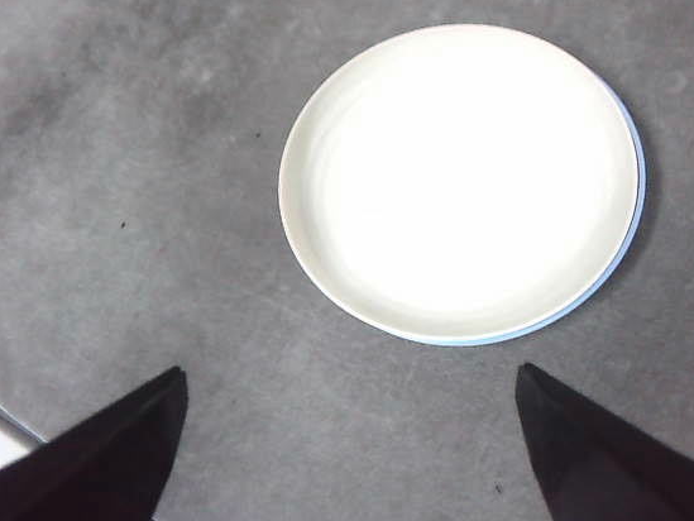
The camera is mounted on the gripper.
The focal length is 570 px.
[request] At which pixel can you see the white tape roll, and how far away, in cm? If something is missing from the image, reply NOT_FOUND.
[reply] NOT_FOUND
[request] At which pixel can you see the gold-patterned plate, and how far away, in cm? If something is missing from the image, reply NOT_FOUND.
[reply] NOT_FOUND
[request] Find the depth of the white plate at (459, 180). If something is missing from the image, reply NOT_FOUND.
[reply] 35.6 cm.
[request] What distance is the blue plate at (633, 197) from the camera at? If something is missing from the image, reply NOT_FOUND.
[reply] 30.5 cm.
